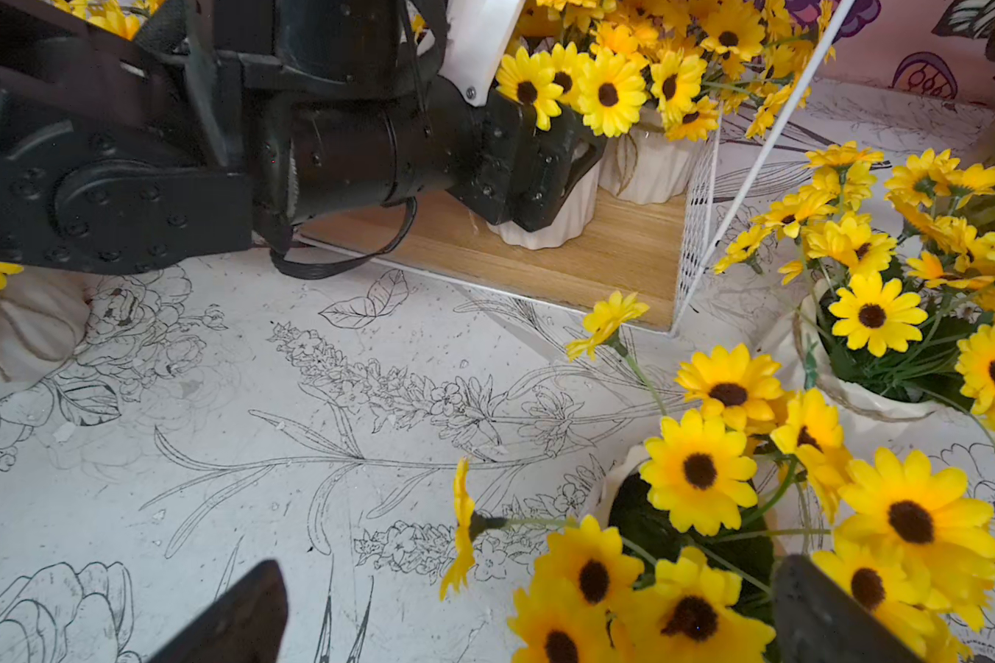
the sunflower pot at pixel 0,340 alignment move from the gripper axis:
left by 0.319 m; down by 0.061 m
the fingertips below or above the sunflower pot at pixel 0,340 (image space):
below
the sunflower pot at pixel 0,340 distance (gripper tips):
0.376 m
